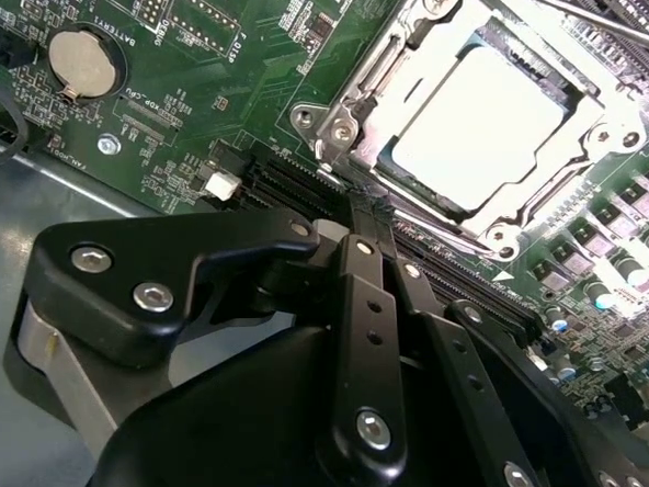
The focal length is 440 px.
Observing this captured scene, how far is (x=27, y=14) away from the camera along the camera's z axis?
0.428 feet

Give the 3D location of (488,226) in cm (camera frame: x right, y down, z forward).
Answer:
(6.0, -0.6, 15.8)

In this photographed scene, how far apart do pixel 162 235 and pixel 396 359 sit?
51mm

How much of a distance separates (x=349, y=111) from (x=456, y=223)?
0.187 feet

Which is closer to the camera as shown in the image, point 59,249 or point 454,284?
point 59,249

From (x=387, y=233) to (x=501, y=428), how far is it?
75mm

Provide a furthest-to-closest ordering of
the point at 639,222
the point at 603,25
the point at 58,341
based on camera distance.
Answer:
the point at 639,222 > the point at 603,25 > the point at 58,341

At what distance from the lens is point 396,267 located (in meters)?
0.12

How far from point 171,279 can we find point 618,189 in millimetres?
156

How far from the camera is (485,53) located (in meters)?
0.12

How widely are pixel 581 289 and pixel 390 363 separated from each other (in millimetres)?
140

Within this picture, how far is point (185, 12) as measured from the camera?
129 mm

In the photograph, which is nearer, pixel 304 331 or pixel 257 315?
pixel 304 331

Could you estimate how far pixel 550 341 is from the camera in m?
0.18

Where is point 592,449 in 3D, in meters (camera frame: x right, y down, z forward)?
(0.052, 0.040, 0.083)

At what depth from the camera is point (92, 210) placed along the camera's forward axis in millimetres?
153

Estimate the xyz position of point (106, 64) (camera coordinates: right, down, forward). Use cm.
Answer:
(-6.6, -5.5, 13.2)

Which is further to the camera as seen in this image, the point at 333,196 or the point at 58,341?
the point at 333,196

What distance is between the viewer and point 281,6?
127mm

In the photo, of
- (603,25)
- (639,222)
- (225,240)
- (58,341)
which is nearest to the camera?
(58,341)

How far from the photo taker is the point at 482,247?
6.59 inches

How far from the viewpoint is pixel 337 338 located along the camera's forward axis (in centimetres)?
7.9
